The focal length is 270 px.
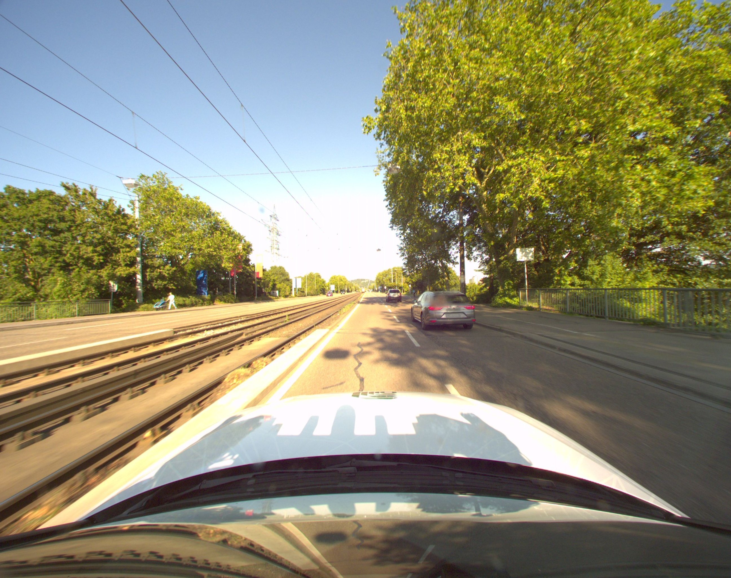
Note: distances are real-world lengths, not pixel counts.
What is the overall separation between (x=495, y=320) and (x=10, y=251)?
3551 cm

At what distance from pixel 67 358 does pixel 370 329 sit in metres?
8.70

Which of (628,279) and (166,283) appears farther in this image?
(166,283)

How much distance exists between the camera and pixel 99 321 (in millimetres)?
18203

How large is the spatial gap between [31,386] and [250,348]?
4.25 metres

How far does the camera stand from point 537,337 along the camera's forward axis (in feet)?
25.3

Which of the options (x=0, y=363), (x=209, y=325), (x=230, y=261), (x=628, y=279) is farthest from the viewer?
(x=230, y=261)

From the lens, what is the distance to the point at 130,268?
98.6 feet

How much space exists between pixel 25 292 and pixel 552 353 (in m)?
32.5

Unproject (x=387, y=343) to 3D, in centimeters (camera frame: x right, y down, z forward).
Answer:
(47, 158, 784)

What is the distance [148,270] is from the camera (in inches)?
1070

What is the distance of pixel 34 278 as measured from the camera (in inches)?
941

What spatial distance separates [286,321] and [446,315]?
9.24m

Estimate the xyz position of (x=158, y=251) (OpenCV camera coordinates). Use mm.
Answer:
(-21960, -3685, 28280)

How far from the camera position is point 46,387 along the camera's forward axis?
4778 mm

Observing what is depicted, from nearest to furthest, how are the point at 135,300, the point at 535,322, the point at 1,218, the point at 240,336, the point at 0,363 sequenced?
the point at 0,363 → the point at 240,336 → the point at 535,322 → the point at 1,218 → the point at 135,300

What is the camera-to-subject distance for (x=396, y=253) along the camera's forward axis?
1591 inches

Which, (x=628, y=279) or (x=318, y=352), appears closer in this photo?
(x=318, y=352)

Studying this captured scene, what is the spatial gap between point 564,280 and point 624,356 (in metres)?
11.0

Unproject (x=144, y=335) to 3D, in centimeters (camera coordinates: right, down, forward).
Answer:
(-888, 185, 1074)

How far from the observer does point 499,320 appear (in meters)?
12.1

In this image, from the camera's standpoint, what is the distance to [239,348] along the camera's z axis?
8.11 metres

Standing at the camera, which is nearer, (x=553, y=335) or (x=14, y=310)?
(x=553, y=335)
